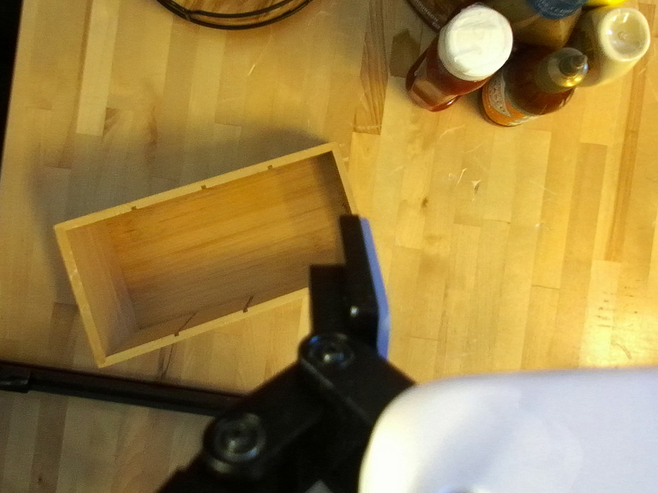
To place the slanted wooden box at (185,258) at the white cap at (476,35), which direction across the image would it travel, left or right?
right
Tell me whether the slanted wooden box at (185,258) needs to go down or up in the image to reach the white cap at (476,35).
up
width of the white cap at (476,35) more than 2cm? Return a boolean.
True
